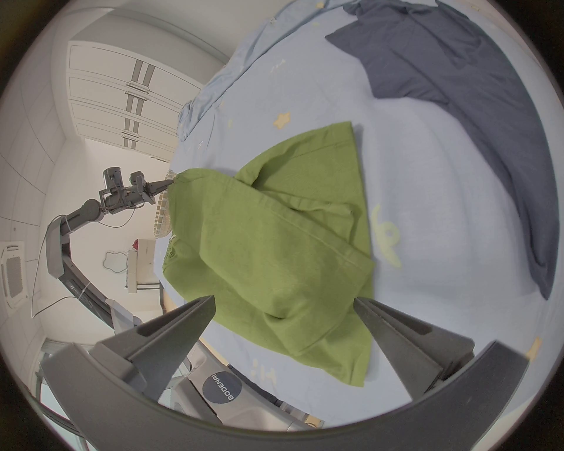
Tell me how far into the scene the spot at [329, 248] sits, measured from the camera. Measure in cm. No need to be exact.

about 13 cm

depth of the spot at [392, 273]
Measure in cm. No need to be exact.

about 10 cm

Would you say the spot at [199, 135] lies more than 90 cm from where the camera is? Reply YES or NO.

NO

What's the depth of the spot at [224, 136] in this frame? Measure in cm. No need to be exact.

about 36 cm

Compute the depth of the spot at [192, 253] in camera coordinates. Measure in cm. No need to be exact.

about 30 cm

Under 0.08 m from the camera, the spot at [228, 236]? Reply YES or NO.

NO

